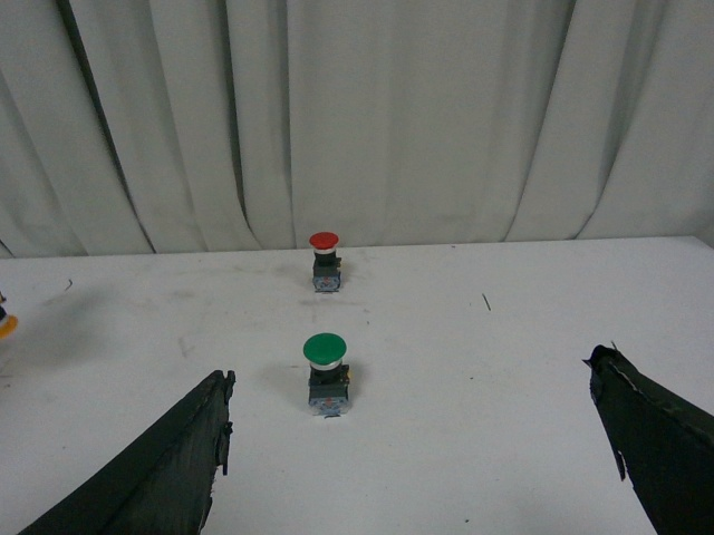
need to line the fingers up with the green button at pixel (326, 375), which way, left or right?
Left
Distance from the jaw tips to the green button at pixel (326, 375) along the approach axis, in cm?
22.0 centimeters
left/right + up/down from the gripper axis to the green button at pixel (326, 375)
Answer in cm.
Left: 3.7 centimeters, then down: 20.6 centimeters
